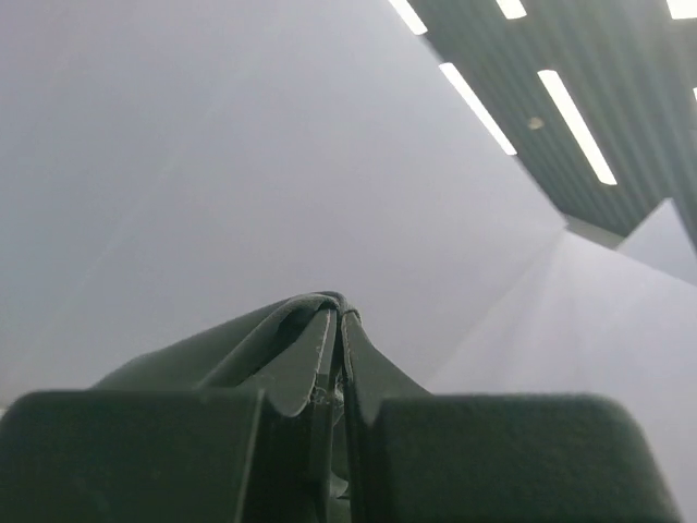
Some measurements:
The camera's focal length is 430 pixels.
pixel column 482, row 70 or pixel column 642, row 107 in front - pixel column 642, row 107
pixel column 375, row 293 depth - 0.95 m
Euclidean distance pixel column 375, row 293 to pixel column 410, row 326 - 0.15 m
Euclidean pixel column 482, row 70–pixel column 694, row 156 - 1.68 m
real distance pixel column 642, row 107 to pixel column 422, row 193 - 2.96 m
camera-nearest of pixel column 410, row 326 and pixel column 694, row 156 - pixel column 410, row 326
